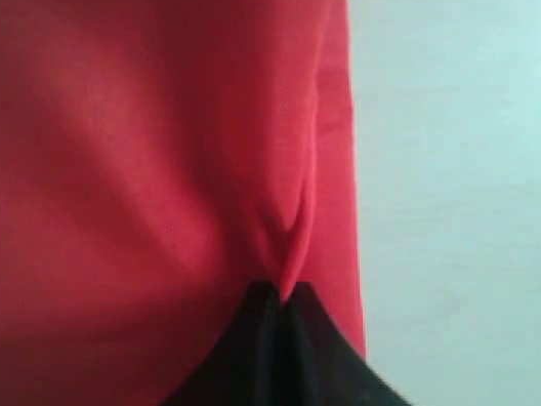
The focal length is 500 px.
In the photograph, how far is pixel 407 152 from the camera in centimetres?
12.7

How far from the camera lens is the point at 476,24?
0.121 metres

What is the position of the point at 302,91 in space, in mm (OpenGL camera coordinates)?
(7, 26, -116)

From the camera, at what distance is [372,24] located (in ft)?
0.384

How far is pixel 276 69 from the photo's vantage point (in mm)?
112

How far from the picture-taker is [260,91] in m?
0.113

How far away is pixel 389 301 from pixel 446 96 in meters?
0.056

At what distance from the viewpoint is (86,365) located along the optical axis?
127 mm

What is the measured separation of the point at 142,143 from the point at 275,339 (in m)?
0.052

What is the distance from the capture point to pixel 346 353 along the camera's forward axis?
0.086 meters

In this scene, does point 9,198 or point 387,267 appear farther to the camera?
point 387,267

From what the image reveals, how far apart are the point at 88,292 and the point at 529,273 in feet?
0.383

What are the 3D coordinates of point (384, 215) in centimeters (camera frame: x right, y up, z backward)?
(2.9, -0.3, -13.0)

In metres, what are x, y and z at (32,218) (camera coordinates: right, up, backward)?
(-0.053, -0.003, -0.115)

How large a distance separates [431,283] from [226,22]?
3.39 inches

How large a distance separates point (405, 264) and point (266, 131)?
0.053 m

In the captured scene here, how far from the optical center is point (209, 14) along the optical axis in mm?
108

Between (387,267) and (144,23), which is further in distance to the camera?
(387,267)

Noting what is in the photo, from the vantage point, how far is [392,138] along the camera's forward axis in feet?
0.411

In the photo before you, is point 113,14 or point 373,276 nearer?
point 113,14
